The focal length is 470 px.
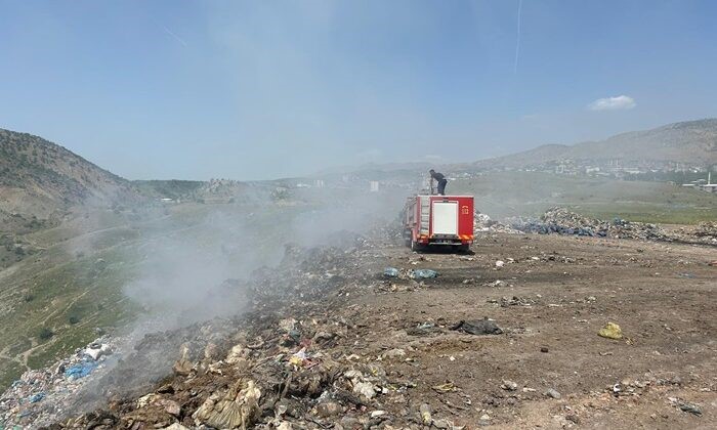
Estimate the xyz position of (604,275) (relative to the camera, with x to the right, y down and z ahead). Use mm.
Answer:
(6011, 1487, 11453)

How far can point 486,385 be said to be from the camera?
5.47 meters

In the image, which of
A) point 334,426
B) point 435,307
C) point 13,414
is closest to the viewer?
point 334,426

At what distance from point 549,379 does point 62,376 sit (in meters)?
15.4

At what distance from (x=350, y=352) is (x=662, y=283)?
786cm

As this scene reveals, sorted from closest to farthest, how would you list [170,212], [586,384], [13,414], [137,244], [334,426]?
[334,426] < [586,384] < [13,414] < [137,244] < [170,212]

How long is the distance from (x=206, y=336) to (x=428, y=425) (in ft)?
18.5

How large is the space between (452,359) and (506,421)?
1447mm

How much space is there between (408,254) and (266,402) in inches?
432

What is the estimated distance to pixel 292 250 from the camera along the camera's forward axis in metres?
18.5

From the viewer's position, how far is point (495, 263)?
525 inches

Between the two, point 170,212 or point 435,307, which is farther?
point 170,212

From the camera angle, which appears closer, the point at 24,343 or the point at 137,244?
the point at 24,343

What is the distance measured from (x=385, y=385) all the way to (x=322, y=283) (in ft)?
22.5

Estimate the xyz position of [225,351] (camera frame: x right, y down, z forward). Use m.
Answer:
(-2.19, 2.26, 7.76)

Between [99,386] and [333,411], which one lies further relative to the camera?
[99,386]

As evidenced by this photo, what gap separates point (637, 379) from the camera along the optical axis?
558 cm

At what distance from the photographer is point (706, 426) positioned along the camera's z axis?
459 cm

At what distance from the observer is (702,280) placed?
10859mm

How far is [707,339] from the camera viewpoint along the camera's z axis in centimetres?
686

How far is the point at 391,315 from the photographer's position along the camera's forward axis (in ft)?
27.6

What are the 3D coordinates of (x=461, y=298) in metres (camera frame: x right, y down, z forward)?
(2.09, 1.69, 9.51)

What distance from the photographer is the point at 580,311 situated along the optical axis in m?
8.26
